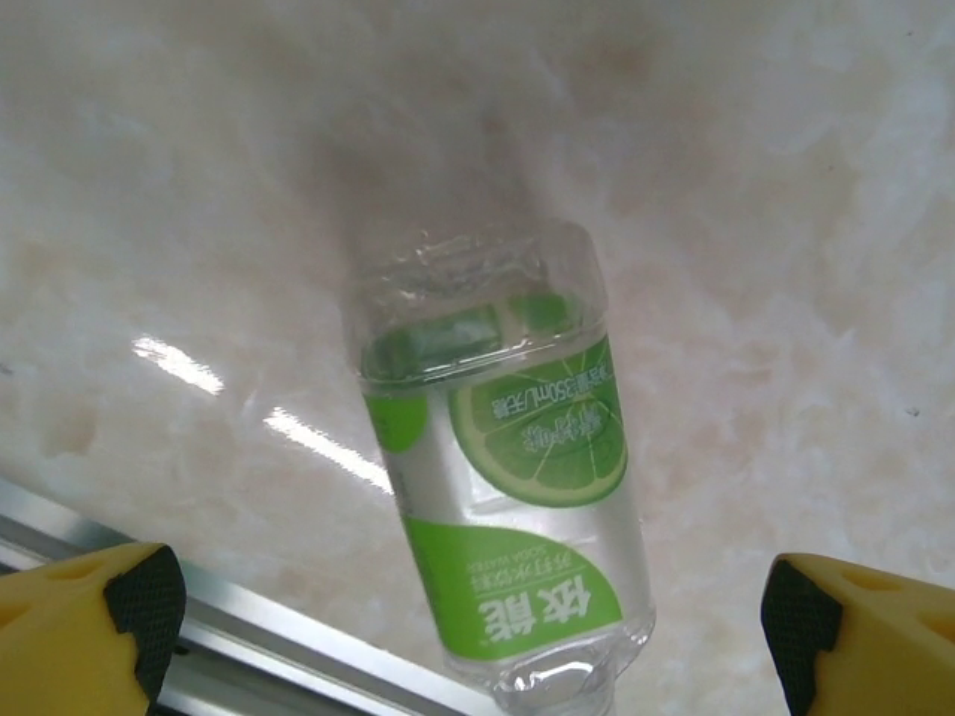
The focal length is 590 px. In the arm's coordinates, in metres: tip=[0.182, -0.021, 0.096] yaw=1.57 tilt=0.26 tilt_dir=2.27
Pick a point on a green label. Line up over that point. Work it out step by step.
Green label: pixel (512, 592)
Where the gripper would land: (442, 483)
Gap right in the image ≈ 0.016 m
Gap up in the image ≈ -0.029 m
Image right, in the arm's axes = (cos(yaw), sin(yaw)) = (cos(1.57), sin(1.57)) = (0.001, 1.000)
Image up, in the arm's axes = (-sin(yaw), cos(yaw)) = (-1.000, 0.001)
Move = gap right × image right + gap up × image up = 0.016 × (0.001, 1.000) + (-0.029) × (-1.000, 0.001) = (0.029, 0.016) m
Goal = tip + move = (0.182, -0.021) + (0.029, 0.016) = (0.211, -0.005) m
Length of the move = √(0.029² + 0.016²) = 0.033 m
Lined up to begin with (within 0.02 m)? 0.033 ≥ 0.02, so no
